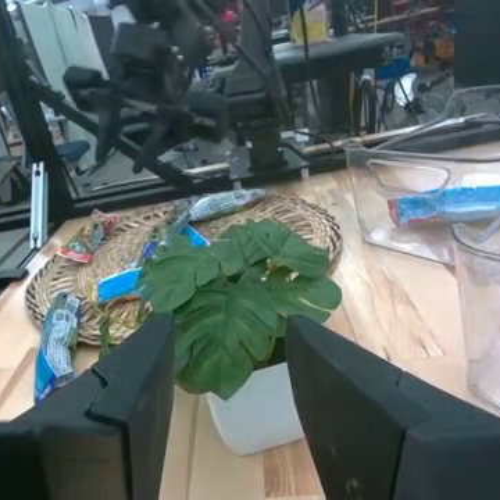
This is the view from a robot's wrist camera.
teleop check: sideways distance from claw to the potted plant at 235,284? 1.1 cm right
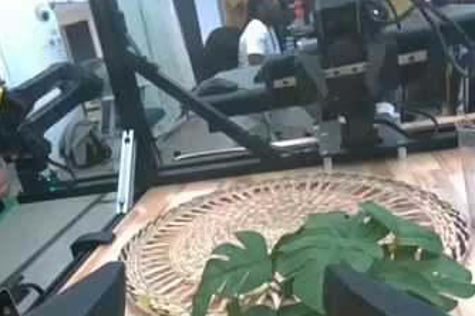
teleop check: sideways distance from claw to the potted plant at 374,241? 8.7 cm right
